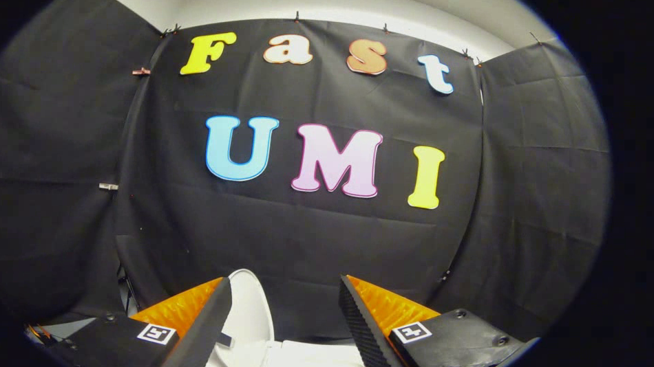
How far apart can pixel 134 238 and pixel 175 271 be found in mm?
343

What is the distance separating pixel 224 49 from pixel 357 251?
1.428 meters

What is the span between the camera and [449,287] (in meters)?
0.979

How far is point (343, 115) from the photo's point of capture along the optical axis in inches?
38.73

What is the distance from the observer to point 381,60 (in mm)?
1000

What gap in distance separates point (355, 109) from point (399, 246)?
768 mm

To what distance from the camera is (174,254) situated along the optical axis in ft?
3.105

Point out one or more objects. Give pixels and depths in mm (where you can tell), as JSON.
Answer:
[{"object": "toilet lid", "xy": [248, 308]}, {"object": "black cloth wall", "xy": [290, 233], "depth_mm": 974}]

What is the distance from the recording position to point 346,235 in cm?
98.2

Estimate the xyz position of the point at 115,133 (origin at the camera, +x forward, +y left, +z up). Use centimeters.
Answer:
(76.1, 114.1, 32.4)

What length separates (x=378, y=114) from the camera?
0.991 meters

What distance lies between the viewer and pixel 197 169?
943mm

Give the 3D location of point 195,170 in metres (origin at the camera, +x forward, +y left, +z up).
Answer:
(0.942, 0.636, 0.076)

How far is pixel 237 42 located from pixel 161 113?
0.639 metres

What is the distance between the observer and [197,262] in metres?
0.959
